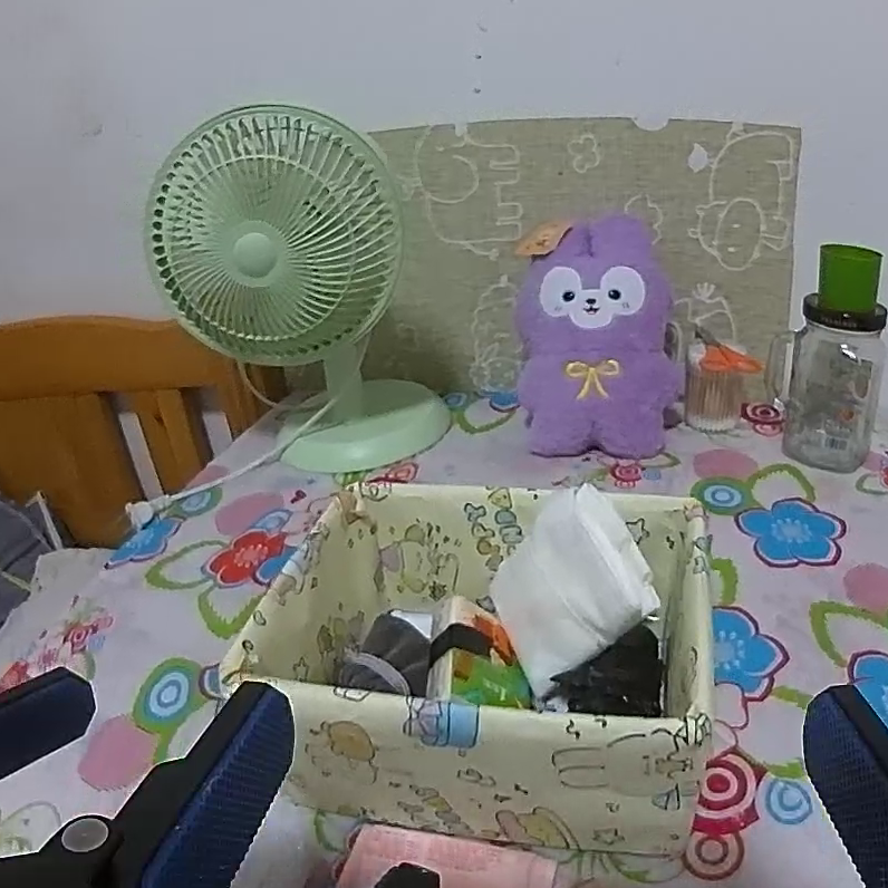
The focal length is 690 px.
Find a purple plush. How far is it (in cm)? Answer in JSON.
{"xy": [597, 341], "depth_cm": 56.5}
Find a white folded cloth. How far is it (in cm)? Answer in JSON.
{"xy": [576, 586], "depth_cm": 31.8}
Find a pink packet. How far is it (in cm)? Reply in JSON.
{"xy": [459, 870], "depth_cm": 26.8}
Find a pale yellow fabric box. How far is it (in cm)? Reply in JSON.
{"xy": [507, 770], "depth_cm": 24.6}
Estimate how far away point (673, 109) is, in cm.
55.2
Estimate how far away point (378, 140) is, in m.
0.608
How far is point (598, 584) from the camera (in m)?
0.312
